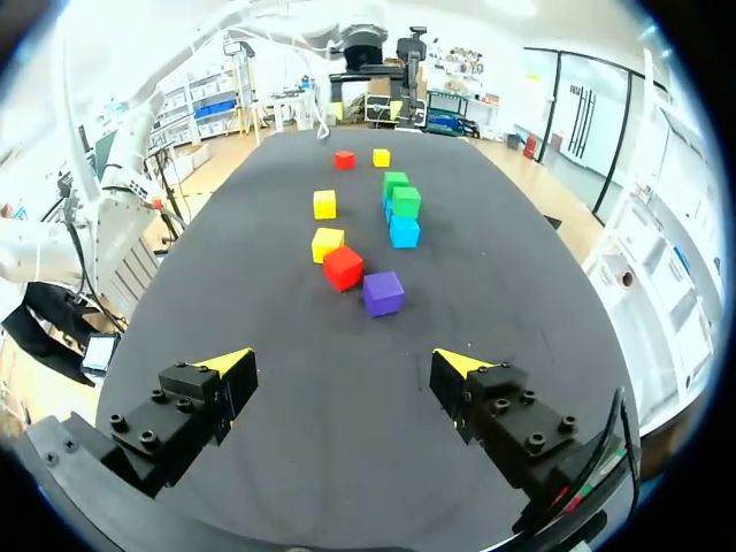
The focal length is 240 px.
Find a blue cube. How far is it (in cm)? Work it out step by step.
Position in the image: (405, 230)
Opposite edges: (390, 231), (420, 231)
Span in pixels = 420 − 390 = 30 px
True span ≈ 3.7 cm
Depth = focal length × true span ÷ span in pixels = 240 × 3.7 ÷ 30 = 29.6 cm
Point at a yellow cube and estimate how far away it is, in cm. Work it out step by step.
Position in the image: (328, 240)
Opposite edges: (312, 245), (342, 245)
Span in pixels = 342 − 312 = 30 px
True span ≈ 3.3 cm
Depth = focal length × true span ÷ span in pixels = 240 × 3.3 ÷ 30 = 26.4 cm
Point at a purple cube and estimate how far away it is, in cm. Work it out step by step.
Position in the image: (382, 288)
Opposite edges: (379, 272), (387, 313)
Span in pixels = √((387 − 379)² + (313 − 272)²) = 42 px
True span ≈ 3.9 cm
Depth = focal length × true span ÷ span in pixels = 240 × 3.9 ÷ 42 = 22.3 cm
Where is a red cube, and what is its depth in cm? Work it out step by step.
Position in the image: (343, 265)
Opposite edges: (333, 250), (353, 284)
Span in pixels = √((353 − 333)² + (284 − 250)²) = 39 px
True span ≈ 4.0 cm
Depth = focal length × true span ÷ span in pixels = 240 × 4.0 ÷ 39 = 24.6 cm
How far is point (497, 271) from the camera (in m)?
0.274
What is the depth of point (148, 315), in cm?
21.7
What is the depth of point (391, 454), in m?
0.141
